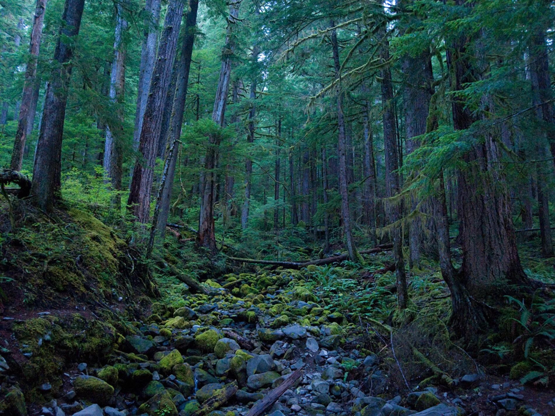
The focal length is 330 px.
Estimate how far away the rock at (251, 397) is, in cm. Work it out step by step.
Edges: (235, 393), (262, 397)
Actual size ~ 38.5 cm
Size in pixels = sqrt((262 - 235)**2 + (397 - 393)**2) = 27 px
Depth = focal length * actual size / size in pixels = 330 * 38.5 / 27 = 470.6 cm
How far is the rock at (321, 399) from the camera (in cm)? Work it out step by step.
Edges: (314, 396), (331, 401)
Actual size ~ 23.9 cm
Size in pixels = sqrt((331 - 314)**2 + (401 - 396)**2) = 18 px
Depth = focal length * actual size / size in pixels = 330 * 23.9 / 18 = 438.2 cm
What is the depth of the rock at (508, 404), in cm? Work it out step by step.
Edges: (497, 402), (517, 405)
Actual size ~ 22.8 cm
Size in pixels = sqrt((517 - 497)**2 + (405 - 402)**2) = 20 px
Depth = focal length * actual size / size in pixels = 330 * 22.8 / 20 = 376.2 cm
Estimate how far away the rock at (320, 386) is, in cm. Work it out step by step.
Edges: (311, 385), (329, 385)
Actual size ~ 26.7 cm
Size in pixels = 329 - 311 = 18 px
Depth = focal length * actual size / size in pixels = 330 * 26.7 / 18 = 489.5 cm
